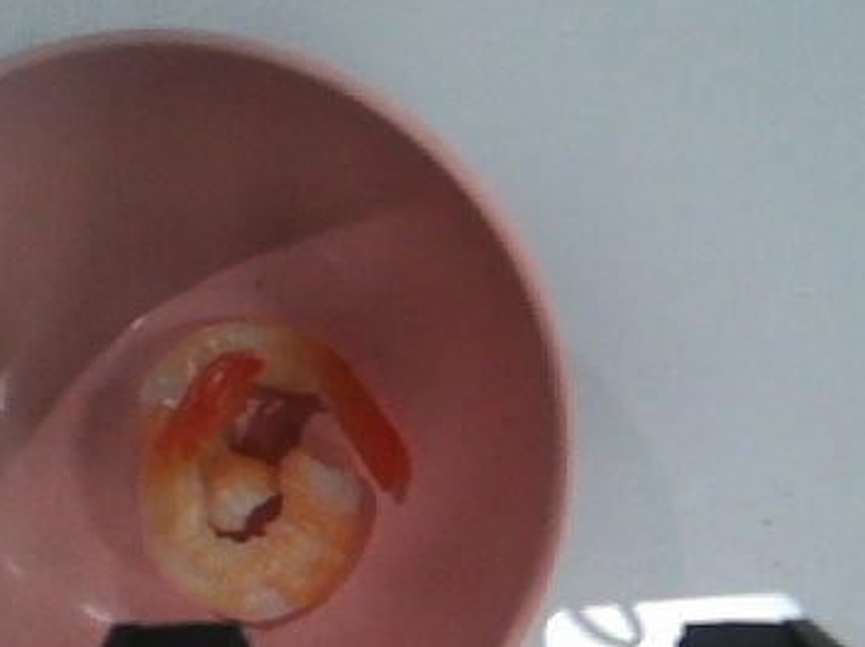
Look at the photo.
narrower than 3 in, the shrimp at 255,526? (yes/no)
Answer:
Yes
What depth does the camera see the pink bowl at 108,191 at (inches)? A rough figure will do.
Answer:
9 in
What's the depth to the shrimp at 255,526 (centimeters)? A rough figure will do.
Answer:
24 cm
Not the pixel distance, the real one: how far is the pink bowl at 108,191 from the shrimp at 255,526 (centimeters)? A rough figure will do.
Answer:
7 cm
